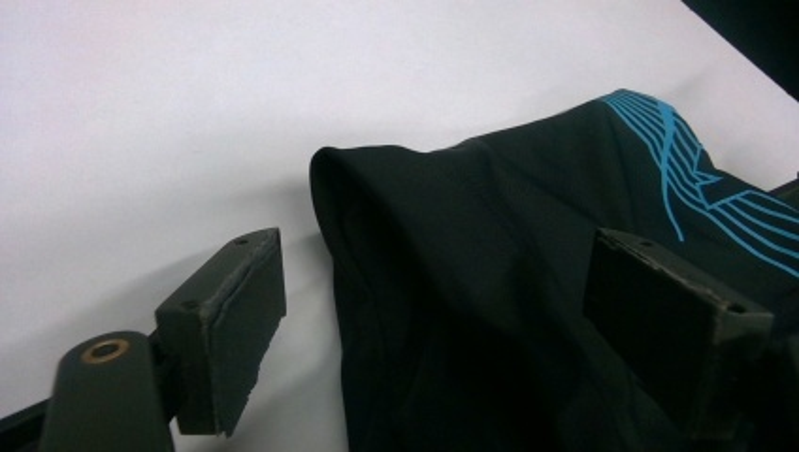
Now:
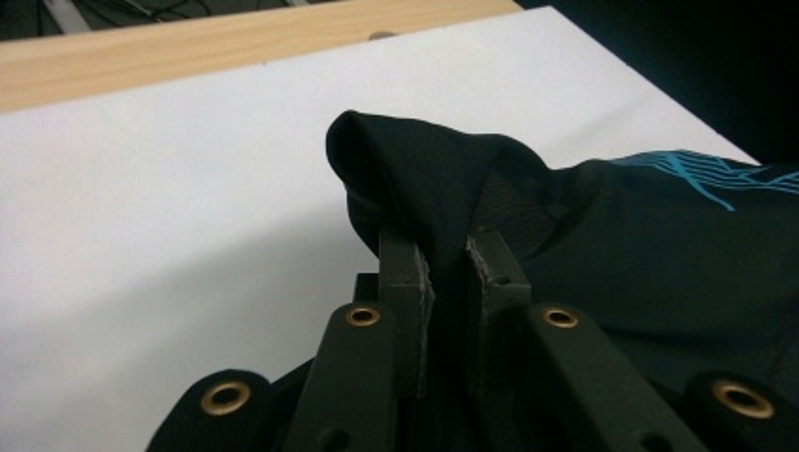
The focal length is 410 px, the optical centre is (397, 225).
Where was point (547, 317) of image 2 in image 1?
on the gripper
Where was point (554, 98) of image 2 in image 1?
[627, 26]
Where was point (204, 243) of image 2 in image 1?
[202, 120]
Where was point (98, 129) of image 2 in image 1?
out of view
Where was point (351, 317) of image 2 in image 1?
on the gripper
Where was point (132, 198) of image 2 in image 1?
[84, 38]
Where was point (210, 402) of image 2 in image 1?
on the gripper
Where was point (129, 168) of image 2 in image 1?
out of view
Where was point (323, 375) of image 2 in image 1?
on the gripper
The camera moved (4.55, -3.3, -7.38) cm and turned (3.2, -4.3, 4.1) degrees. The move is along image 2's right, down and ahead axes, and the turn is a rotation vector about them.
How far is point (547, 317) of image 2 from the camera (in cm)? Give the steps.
Same point in image 1: it moves with the camera, so can't triangulate
Depth ~ 7.1 cm
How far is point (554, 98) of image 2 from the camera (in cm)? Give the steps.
Same point in image 1: (627, 26)
Lens distortion: small
With the camera's turn undone = (627, 26) rotated by (-3.2, 4.3, -4.1) degrees = (648, 28)
Shift in x = 648 - 554 = 94 px
Pixels from centre = 648 - 397 = 251 px
Depth = (focal length * move right - pixels from centre * move ahead) / shift = (410 * 4.55 - 251 * (-7.38)) / 94 = (1865.5 - (-1852.38)) / 94 = 3717.88 / 94 = 39.6 cm
